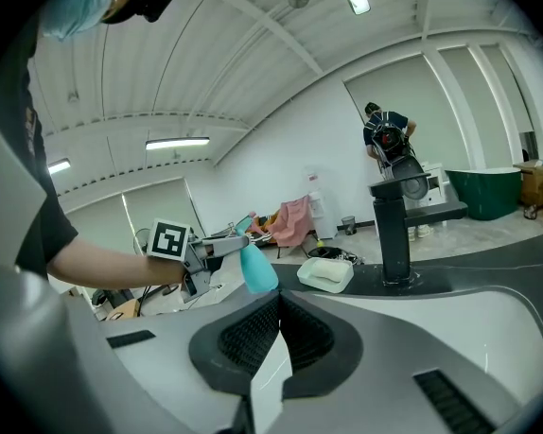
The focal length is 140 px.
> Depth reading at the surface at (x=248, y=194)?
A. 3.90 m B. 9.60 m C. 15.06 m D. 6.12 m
A
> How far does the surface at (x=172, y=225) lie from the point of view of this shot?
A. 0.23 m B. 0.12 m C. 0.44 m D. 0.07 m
A
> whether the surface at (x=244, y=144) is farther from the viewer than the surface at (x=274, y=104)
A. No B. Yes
B
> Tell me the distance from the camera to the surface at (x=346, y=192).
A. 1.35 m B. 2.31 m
B
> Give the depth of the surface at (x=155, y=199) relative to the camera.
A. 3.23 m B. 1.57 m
A
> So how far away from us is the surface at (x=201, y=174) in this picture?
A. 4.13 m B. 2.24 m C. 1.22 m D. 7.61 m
A
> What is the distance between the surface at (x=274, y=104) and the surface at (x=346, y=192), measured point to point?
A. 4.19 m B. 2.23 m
B
